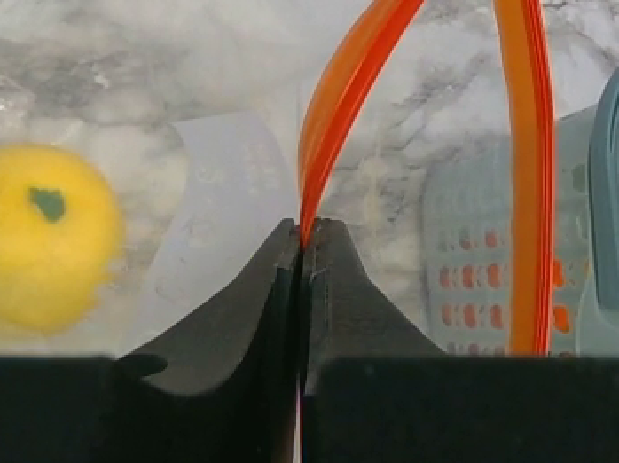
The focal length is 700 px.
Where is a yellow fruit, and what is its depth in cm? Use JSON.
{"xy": [25, 222], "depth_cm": 26.3}
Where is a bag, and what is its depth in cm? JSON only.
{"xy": [141, 94], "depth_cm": 37.1}
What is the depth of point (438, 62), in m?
0.490
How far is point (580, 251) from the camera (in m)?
0.320
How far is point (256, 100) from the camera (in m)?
0.394
